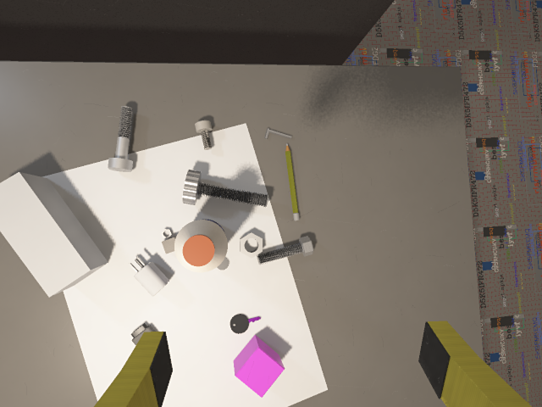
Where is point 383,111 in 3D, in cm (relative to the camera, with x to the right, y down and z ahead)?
(18.3, -15.0, 53.1)

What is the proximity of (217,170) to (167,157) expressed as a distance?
2.91 inches

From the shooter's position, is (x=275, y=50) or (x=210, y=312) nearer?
(x=210, y=312)

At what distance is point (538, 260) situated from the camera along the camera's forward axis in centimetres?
139.4

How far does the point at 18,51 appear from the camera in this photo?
34.69 inches

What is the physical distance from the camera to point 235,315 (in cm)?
47.7

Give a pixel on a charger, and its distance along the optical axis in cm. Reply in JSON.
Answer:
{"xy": [150, 276], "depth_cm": 43.1}

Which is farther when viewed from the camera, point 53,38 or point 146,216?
point 53,38

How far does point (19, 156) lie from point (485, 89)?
1.626 m

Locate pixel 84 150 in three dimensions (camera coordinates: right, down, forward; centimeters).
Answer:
(-26.2, -7.4, 45.7)

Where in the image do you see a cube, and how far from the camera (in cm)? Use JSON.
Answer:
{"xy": [168, 245], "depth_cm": 45.2}

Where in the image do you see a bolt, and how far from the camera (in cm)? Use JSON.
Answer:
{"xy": [196, 189], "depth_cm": 43.2}

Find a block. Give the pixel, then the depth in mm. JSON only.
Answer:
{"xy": [257, 365], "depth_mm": 435}

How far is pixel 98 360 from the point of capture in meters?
0.448

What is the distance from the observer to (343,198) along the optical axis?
0.514 metres

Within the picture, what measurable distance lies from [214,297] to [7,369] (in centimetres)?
28.2

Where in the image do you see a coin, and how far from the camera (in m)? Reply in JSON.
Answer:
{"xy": [223, 264], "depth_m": 0.479}

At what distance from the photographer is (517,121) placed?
4.613ft

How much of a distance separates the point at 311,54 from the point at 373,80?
1.764 ft

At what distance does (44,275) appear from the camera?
15.08 inches

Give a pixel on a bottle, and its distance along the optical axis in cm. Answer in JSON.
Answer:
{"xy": [201, 245], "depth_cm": 31.2}

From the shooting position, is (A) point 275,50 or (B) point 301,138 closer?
(B) point 301,138

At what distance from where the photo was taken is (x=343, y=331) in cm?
50.6
